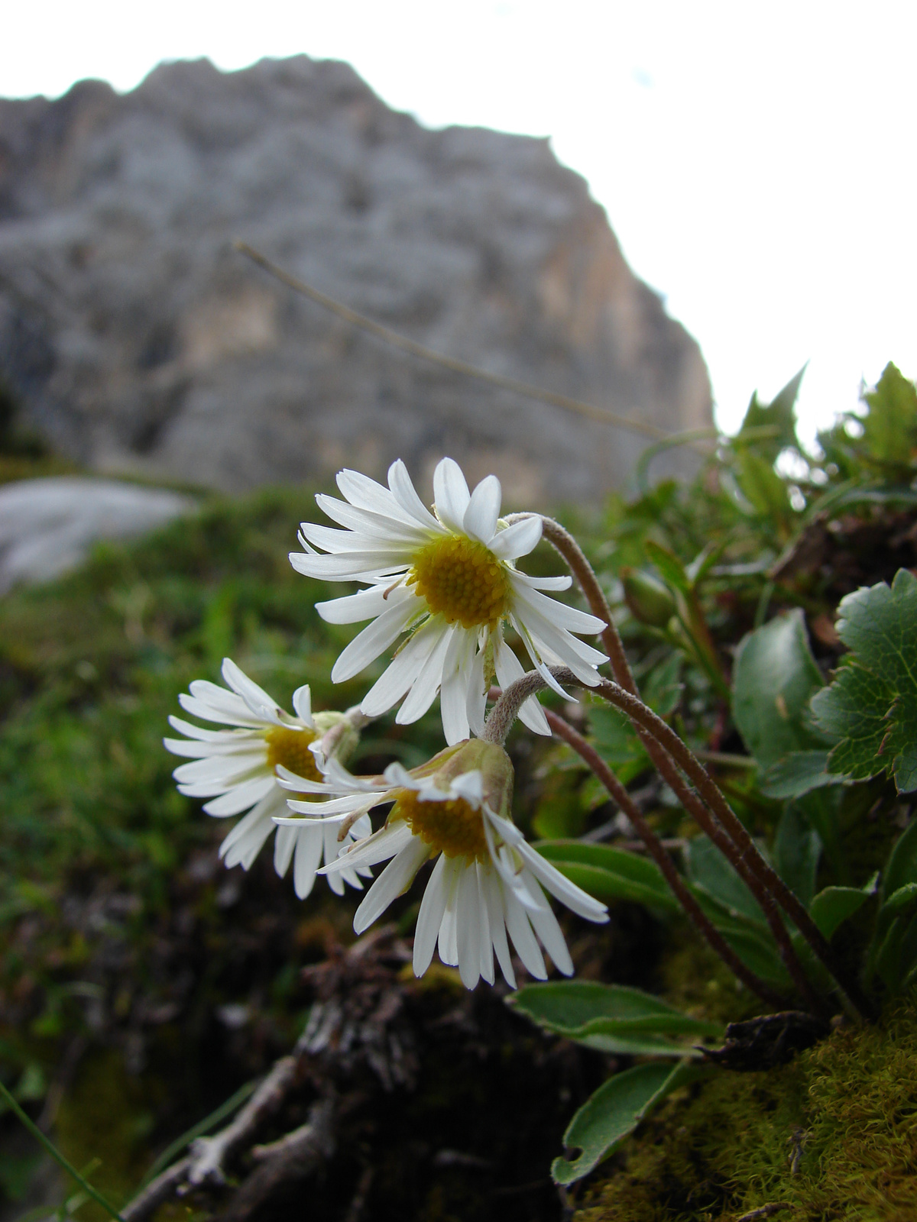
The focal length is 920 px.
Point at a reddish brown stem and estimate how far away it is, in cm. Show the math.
Pixel: (670, 763)
Endpoints: (545, 521), (821, 1012)
Apparent span = sqrt((821 - 545)^2 + (1012 - 521)^2) = 563 px
Physical span ≈ 5.3 cm
Depth = focal length * physical span / apparent span = 920 * 5.3 / 563 = 8.7 cm
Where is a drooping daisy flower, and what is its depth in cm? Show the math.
Pixel: (464, 859)
Endpoints: (322, 761), (571, 962)
Apparent span = sqrt((571 - 322)^2 + (962 - 761)^2) = 320 px
Physical span ≈ 2.7 cm
Depth = focal length * physical span / apparent span = 920 * 2.7 / 320 = 7.8 cm
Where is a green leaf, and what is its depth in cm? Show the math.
Pixel: (584, 1003)
Endpoints: (509, 1003), (678, 1011)
Apparent span = sqrt((678 - 509)^2 + (1011 - 1003)^2) = 169 px
Physical span ≈ 1.8 cm
Depth = focal length * physical span / apparent span = 920 * 1.8 / 169 = 9.8 cm
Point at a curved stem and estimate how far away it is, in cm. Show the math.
Pixel: (707, 786)
Endpoints: (520, 515), (865, 1017)
Apparent span = sqrt((865 - 520)^2 + (1017 - 515)^2) = 609 px
Physical span ≈ 5.7 cm
Depth = focal length * physical span / apparent span = 920 * 5.7 / 609 = 8.6 cm
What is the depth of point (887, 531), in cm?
12.7
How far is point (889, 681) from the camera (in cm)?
8.3
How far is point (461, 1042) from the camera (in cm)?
11.5
